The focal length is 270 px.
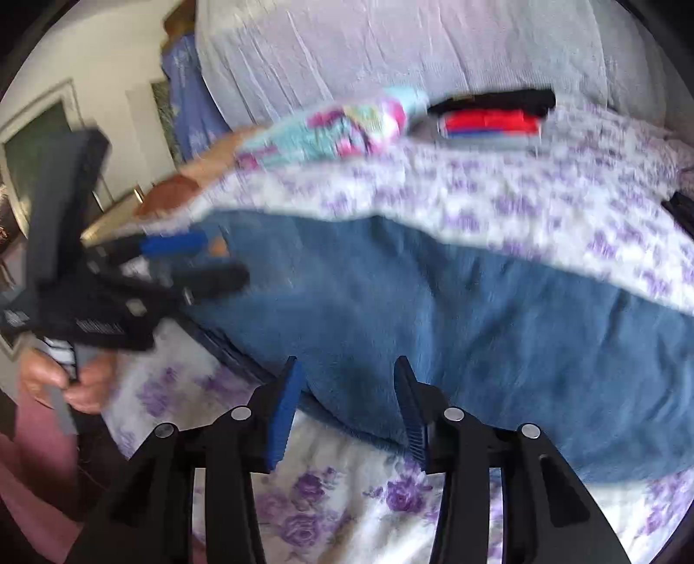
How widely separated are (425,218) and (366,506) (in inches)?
10.56

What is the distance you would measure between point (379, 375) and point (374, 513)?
76mm

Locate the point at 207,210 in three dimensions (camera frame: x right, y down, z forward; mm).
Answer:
(-289, -175, 477)

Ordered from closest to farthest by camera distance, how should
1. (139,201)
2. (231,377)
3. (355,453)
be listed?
(355,453), (231,377), (139,201)

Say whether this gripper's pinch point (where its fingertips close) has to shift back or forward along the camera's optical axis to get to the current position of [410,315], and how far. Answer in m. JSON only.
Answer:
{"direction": "forward", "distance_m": 0.039}

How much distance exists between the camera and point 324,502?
0.335 ft

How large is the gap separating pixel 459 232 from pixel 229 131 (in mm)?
1221

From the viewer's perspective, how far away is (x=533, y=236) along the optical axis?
0.21 m

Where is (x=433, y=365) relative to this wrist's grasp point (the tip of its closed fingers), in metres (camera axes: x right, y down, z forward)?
(0.046, 0.002, 0.011)

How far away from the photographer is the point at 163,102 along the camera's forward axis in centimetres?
98.8

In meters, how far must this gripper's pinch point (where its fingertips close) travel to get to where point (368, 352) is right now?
0.03

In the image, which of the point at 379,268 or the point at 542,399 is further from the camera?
the point at 379,268

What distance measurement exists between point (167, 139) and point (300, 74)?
109.5 cm

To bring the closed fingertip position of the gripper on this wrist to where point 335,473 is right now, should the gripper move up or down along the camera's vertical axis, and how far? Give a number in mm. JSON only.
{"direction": "down", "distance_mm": 53}

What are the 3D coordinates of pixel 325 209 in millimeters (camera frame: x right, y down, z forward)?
(-28, -108, 323)

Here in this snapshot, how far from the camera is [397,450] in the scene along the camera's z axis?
116 mm

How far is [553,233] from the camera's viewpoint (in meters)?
0.21

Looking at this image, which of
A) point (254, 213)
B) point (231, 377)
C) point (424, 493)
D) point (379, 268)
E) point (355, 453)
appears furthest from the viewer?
point (254, 213)

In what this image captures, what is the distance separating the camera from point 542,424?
0.308 feet

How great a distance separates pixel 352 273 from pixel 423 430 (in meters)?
0.15

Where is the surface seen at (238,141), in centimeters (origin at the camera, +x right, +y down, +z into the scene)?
(-36.7, -51.6, 73.4)

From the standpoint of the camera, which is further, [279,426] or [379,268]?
[379,268]

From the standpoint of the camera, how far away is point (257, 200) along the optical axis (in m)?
0.43

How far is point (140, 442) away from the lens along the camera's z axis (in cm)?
13.3

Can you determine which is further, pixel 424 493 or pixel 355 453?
pixel 355 453

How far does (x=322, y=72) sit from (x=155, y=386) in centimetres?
98.0

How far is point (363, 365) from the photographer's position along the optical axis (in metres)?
0.15
